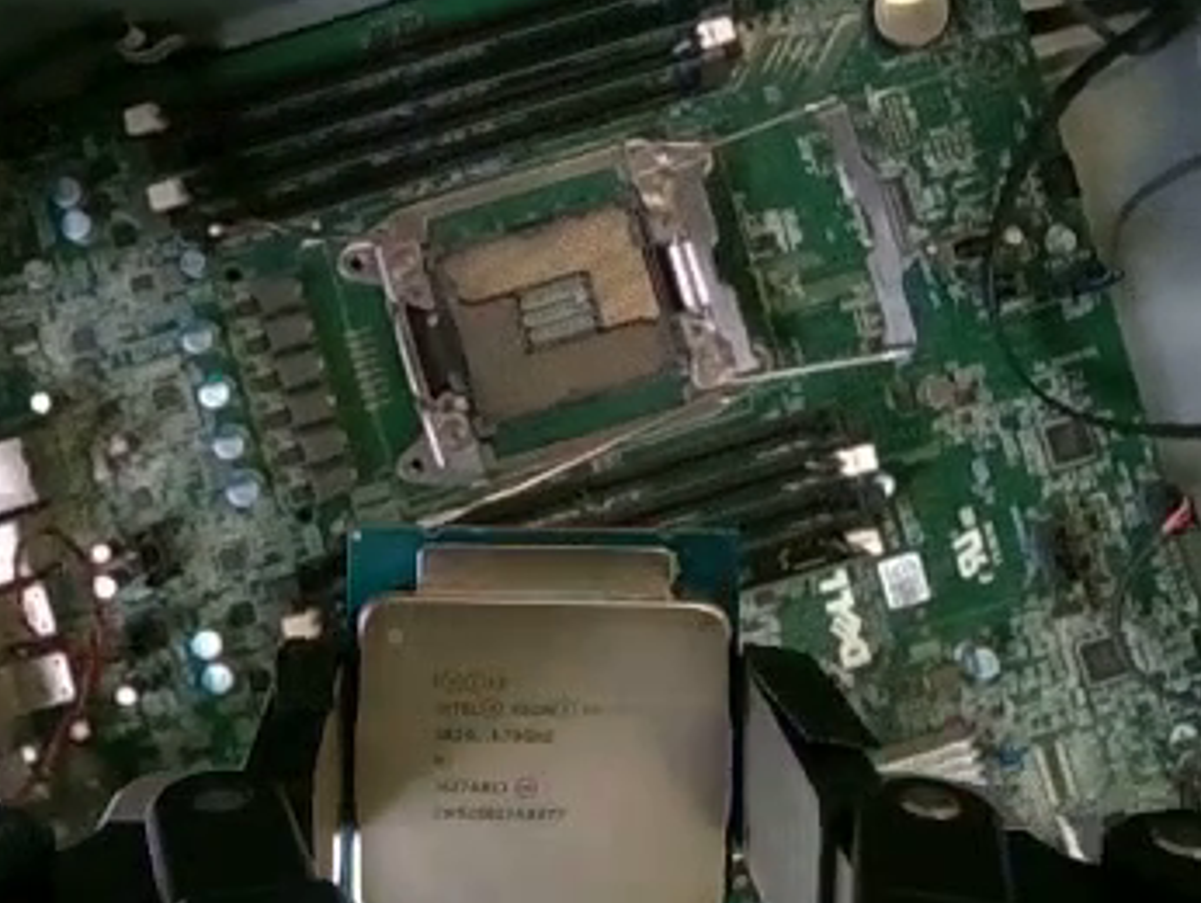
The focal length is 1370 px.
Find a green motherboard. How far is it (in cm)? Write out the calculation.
Pixel: (178, 272)
Edges: (114, 583), (1112, 322)
Size in the image = sqrt((1112 - 114)^2 + (583 - 322)^2) = 1032 px
Real size ≈ 27.8 cm
Depth = focal length * real size / size in the image = 1370 * 27.8 / 1032 = 36.9 cm
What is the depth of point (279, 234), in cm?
37.0
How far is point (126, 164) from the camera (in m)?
0.372
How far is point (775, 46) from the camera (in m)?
0.370
